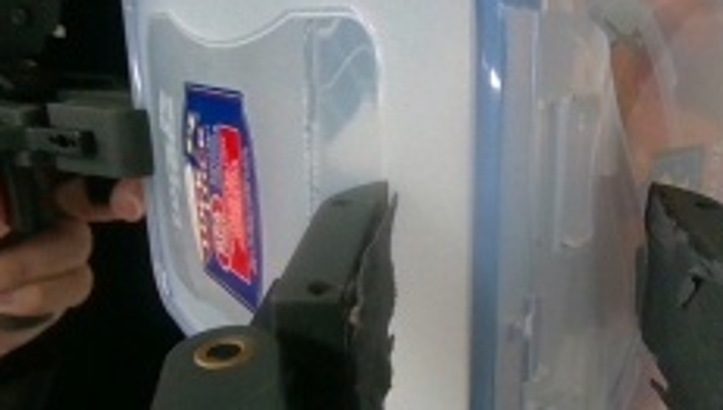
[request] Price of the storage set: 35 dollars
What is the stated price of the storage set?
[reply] The stated price of the storage set is 35 dollars.
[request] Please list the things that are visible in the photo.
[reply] A clear plastic container with a blue and red label, dark gripper parts and part of a hand are visible.
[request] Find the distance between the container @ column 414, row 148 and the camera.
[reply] approx. 11.9 cm
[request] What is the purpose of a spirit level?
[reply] A spirit level is used to check whether a surface is horizontal or vertical.
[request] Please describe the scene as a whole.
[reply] A translucent plastic container with blue edging and a blue and red label fills the middle of the view. Dark gripper jaws with worn, ragged edges appear in the foreground. At the left, a hand is seen beside another dark mechanical device against a black background.
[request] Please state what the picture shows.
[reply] The picture shows a close view of a translucent plastic container with blue edging, with dark gripper jaws in front of it and a hand at the left.
